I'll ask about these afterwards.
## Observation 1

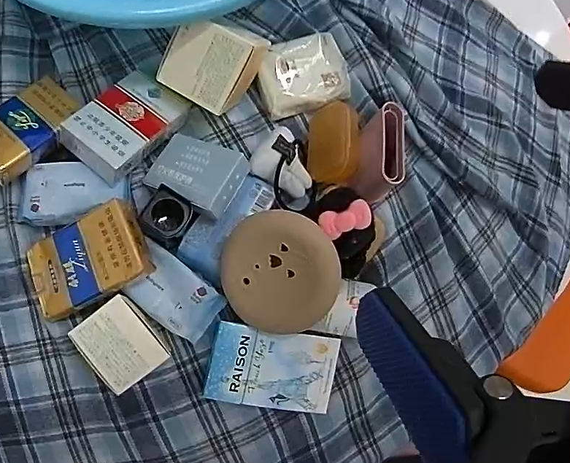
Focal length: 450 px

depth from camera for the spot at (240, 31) 11.0 inches
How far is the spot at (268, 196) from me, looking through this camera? 12.2 inches
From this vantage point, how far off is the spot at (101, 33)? 12.7 inches
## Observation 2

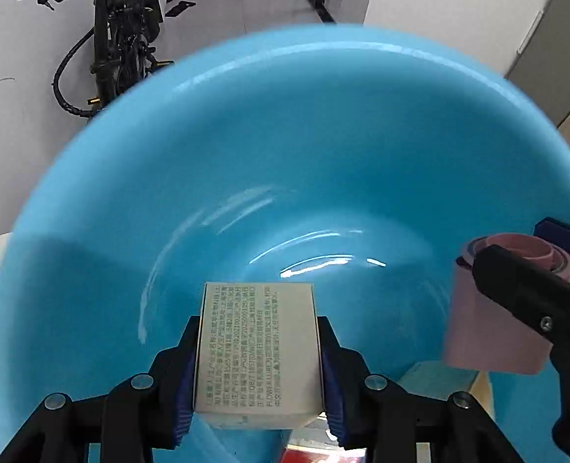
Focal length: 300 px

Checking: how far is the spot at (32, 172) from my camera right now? 27.8 inches
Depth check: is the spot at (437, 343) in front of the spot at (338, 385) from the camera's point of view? Nope
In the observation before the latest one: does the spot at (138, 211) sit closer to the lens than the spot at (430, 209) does Yep
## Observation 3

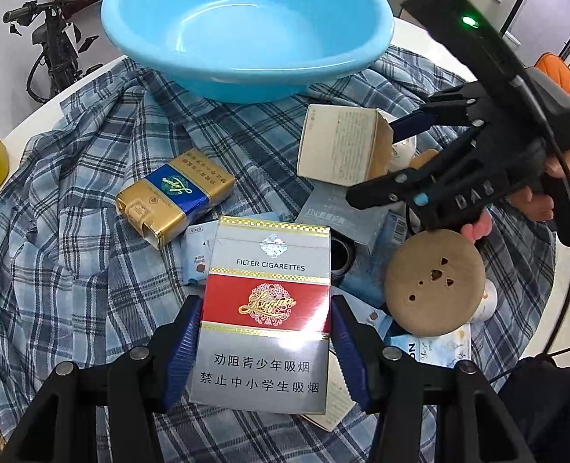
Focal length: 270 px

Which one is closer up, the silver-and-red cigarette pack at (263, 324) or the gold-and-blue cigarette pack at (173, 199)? The silver-and-red cigarette pack
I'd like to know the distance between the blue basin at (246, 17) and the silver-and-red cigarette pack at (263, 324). 14.7 inches
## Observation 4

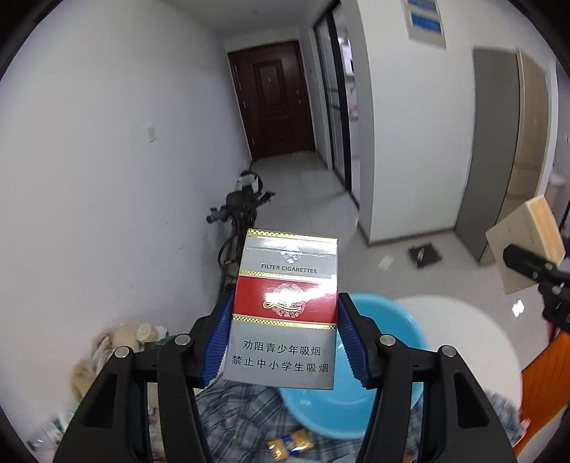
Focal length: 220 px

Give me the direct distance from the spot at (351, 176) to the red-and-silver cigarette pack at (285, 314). 94.3 inches
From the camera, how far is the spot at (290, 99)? 121.6 inches
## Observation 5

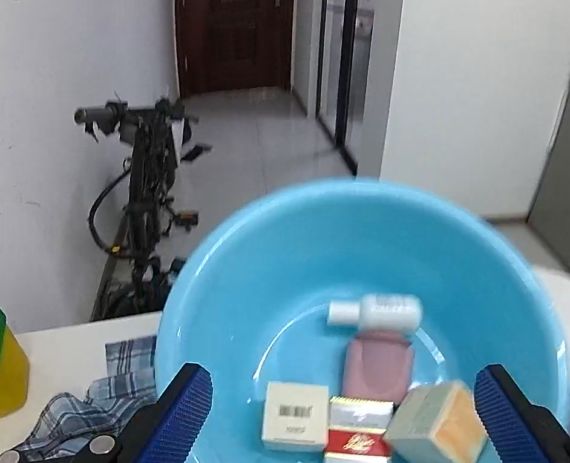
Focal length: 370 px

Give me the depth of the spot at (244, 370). 11.6 inches
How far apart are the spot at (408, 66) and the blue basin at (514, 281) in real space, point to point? 45.0 inches
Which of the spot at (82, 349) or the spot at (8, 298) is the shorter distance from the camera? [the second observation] The spot at (8, 298)
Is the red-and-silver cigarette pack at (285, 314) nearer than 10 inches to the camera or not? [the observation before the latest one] Yep
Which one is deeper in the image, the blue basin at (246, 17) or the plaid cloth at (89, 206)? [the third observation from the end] The blue basin
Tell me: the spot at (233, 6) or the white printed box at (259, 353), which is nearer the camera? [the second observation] The white printed box at (259, 353)
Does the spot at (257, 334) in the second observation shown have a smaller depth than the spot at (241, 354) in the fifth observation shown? Yep
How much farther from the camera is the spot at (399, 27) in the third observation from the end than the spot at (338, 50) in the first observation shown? 2.2 inches
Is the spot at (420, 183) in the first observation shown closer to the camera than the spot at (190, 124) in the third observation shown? Nope
